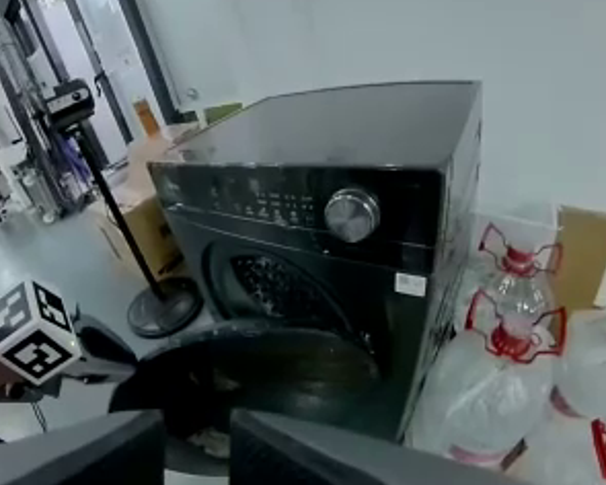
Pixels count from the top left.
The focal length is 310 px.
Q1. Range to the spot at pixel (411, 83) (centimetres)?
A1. about 70.6 centimetres

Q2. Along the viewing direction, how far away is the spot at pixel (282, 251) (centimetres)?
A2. about 50.8 centimetres

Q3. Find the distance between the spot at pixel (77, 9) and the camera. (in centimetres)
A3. about 181.8 centimetres

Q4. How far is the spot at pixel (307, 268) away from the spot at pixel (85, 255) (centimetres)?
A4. about 225.0 centimetres

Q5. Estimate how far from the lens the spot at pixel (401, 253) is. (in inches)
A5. about 15.7 inches

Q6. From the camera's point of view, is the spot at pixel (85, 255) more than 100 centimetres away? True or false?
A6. true

